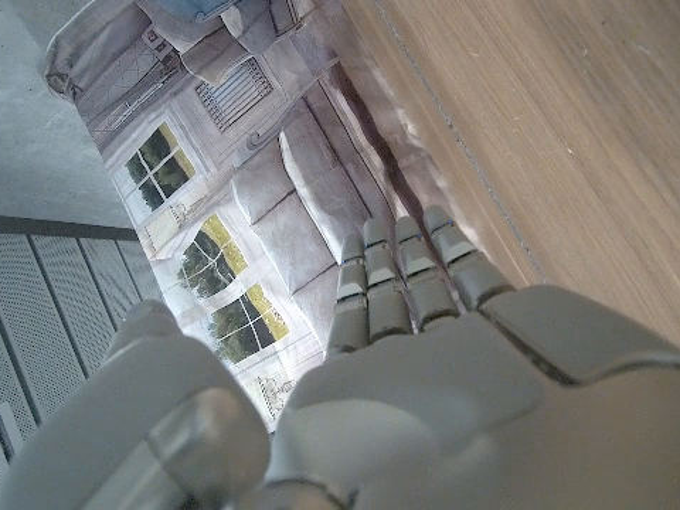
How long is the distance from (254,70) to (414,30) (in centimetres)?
60.0

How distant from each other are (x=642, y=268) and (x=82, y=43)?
4.452 feet

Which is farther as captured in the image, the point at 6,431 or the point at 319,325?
the point at 6,431

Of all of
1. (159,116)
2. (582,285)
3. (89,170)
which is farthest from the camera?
(89,170)

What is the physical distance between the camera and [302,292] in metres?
0.767

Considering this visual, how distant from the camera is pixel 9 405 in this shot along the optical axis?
1117mm

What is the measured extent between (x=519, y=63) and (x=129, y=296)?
76.87 inches

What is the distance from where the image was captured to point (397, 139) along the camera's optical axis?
75.0cm

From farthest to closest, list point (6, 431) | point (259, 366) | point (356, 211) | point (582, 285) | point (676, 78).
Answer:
point (6, 431) → point (259, 366) → point (356, 211) → point (582, 285) → point (676, 78)

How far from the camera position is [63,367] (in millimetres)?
1312

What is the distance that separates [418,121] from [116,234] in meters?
1.852

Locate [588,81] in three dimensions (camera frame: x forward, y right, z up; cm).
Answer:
(17.9, 14.5, 9.3)

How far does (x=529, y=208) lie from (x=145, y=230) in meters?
1.009

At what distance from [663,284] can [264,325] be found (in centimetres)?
79.0

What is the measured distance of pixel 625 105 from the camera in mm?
163

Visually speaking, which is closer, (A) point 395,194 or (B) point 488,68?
(B) point 488,68

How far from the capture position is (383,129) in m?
0.756

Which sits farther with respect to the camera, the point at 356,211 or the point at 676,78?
the point at 356,211

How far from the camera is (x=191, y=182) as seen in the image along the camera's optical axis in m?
0.933

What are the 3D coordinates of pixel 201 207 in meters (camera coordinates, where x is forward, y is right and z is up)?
(0.873, -0.367, 0.116)

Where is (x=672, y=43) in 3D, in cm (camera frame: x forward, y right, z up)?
(12.7, 13.9, 8.1)

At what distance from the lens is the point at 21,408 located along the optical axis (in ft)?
3.755

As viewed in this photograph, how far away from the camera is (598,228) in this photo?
0.794 feet
